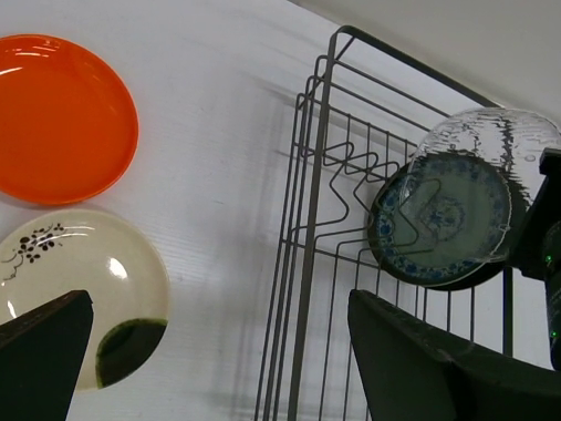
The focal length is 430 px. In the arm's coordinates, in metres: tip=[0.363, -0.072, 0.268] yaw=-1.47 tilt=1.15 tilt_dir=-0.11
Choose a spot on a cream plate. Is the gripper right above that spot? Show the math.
Cream plate: pixel (66, 250)
Going straight down, the gripper lands at: (104, 328)
Error right in the image ≈ -0.035 m
Error up in the image ≈ 0.065 m
Image right, in the arm's axes = (cos(yaw), sin(yaw)) = (cos(-1.47), sin(-1.47)) = (0.101, -0.995)
Image up, in the arm's axes = (-sin(yaw), cos(yaw)) = (0.995, 0.101)
Move = error right * image right + error up * image up = -0.035 * (0.101, -0.995) + 0.065 * (0.995, 0.101) = (0.061, 0.041) m
New position = tip + move = (0.363, -0.072) + (0.061, 0.041) = (0.424, -0.031) m
Distance to move = sqrt(0.061^2 + 0.041^2) = 0.073 m
Lined up (within 0.02 m)? 0.073 >= 0.02, so no
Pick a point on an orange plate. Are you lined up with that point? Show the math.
Orange plate: pixel (42, 117)
Going straight down, the gripper lands at: (104, 328)
Error right in the image ≈ -0.063 m
Error up in the image ≈ 0.179 m
Image right, in the arm's axes = (cos(yaw), sin(yaw)) = (cos(-1.47), sin(-1.47)) = (0.101, -0.995)
Image up, in the arm's axes = (-sin(yaw), cos(yaw)) = (0.995, 0.101)
Move = error right * image right + error up * image up = -0.063 * (0.101, -0.995) + 0.179 * (0.995, 0.101) = (0.172, 0.081) m
New position = tip + move = (0.363, -0.072) + (0.172, 0.081) = (0.535, 0.009) m
Distance to move = sqrt(0.172^2 + 0.081^2) = 0.190 m
Lined up (within 0.02 m)? 0.190 >= 0.02, so no
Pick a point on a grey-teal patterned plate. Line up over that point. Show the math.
Grey-teal patterned plate: pixel (430, 239)
Going straight down, the gripper lands at: (104, 328)
Error right in the image ≈ 0.325 m
Error up in the image ≈ 0.094 m
Image right, in the arm's axes = (cos(yaw), sin(yaw)) = (cos(-1.47), sin(-1.47)) = (0.101, -0.995)
Image up, in the arm's axes = (-sin(yaw), cos(yaw)) = (0.995, 0.101)
Move = error right * image right + error up * image up = 0.325 * (0.101, -0.995) + 0.094 * (0.995, 0.101) = (0.126, -0.314) m
New position = tip + move = (0.363, -0.072) + (0.126, -0.314) = (0.489, -0.386) m
Distance to move = sqrt(0.126^2 + (-0.314)^2) = 0.338 m
Lined up already (within 0.02 m)? 0.338 >= 0.02, so no
